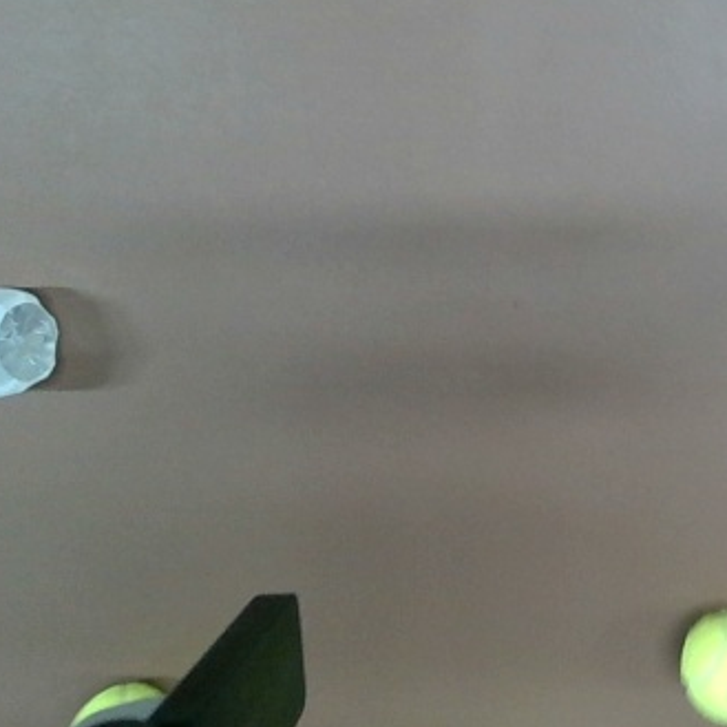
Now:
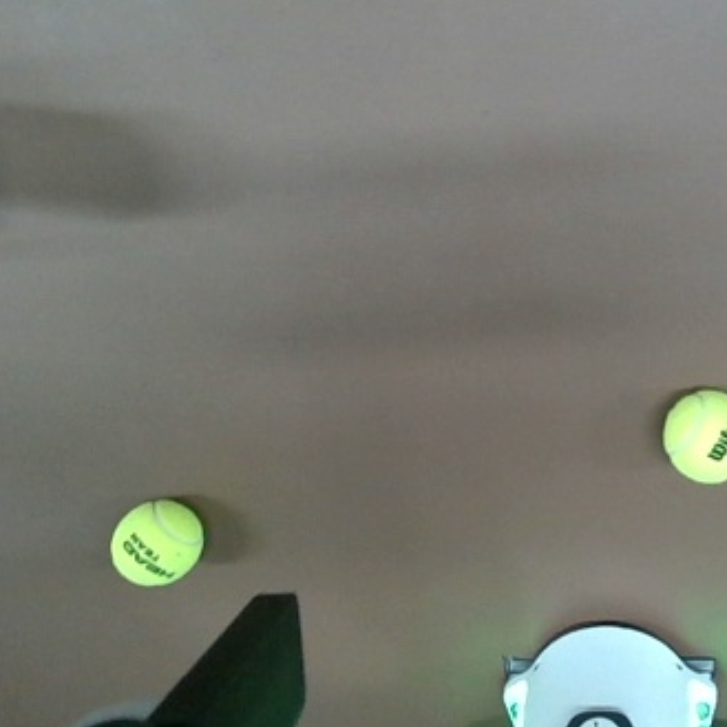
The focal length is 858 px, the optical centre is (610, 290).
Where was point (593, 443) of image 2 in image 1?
[603, 657]
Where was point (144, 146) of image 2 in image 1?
[160, 314]
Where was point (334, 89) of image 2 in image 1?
[361, 272]
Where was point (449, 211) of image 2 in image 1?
[469, 403]
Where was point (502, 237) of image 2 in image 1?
[522, 434]
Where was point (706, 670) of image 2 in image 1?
out of view
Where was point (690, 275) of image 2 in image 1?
[719, 488]
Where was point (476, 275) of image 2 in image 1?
[491, 471]
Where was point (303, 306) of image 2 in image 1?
[306, 488]
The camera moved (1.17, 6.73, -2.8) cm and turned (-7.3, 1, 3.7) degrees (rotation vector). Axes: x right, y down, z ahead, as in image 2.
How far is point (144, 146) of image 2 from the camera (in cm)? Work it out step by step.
Same point in image 1: (160, 314)
Lens distortion: small
With the camera's turn undone = (160, 314) rotated by (7.3, -1, -3.7) degrees = (139, 234)
Parallax in y = 234 − 146 = 88 px
Pixels from centre = 234 − 290 = -56 px
Depth = (focal length × move down − pixels from centre × move ahead) ÷ parallax = (858 × 6.73 − (-56) × (-2.8)) ÷ 88 = (5774.34 − 156.8) ÷ 88 = 5617.54 ÷ 88 = 63.8 cm
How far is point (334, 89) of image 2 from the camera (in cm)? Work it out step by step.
Same point in image 1: (361, 272)
Lens distortion: small
With the camera's turn undone = (361, 272) rotated by (7.3, -1, -3.7) degrees = (338, 178)
Parallax in y = 178 − 89 = 89 px
Pixels from centre = 178 − 290 = -112 px
Depth = (focal length × move down − pixels from centre × move ahead) ÷ parallax = (858 × 6.73 − (-112) × (-2.8)) ÷ 89 = (5774.34 − 313.6) ÷ 89 = 5460.74 ÷ 89 = 61.4 cm
